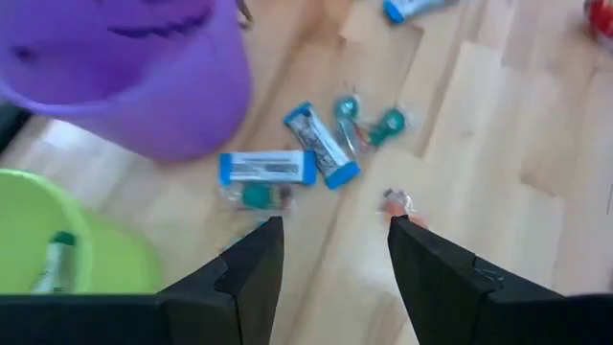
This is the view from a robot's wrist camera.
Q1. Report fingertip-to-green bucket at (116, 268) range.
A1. 181mm.

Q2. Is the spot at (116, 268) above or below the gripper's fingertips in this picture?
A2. Below.

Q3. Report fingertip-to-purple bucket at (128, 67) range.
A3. 320mm.

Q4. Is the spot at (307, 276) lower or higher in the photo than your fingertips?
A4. Lower.

